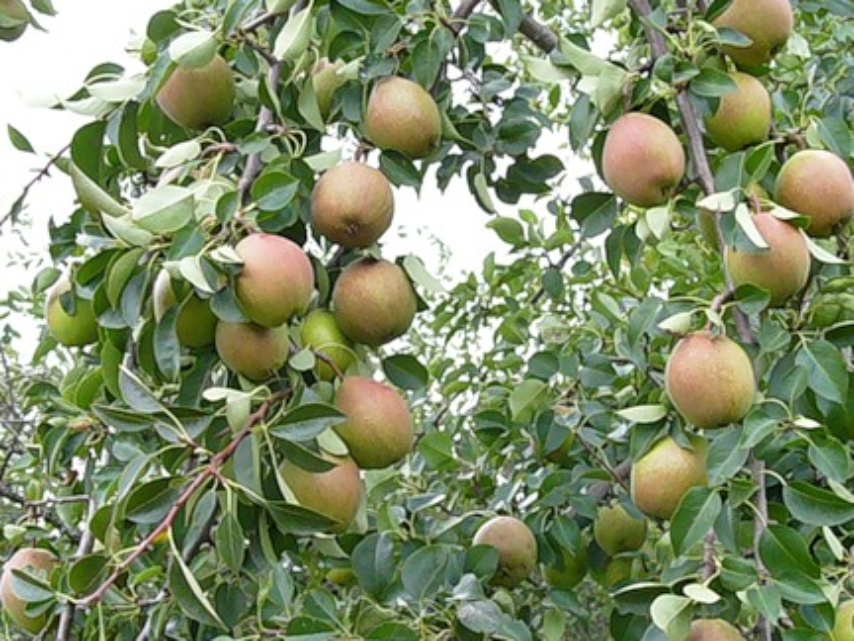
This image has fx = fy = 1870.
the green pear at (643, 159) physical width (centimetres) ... 6.6
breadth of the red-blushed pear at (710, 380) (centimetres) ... 7.1
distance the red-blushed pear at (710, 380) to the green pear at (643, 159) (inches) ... 8.3
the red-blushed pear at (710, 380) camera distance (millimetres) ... 1359
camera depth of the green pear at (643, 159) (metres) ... 1.478
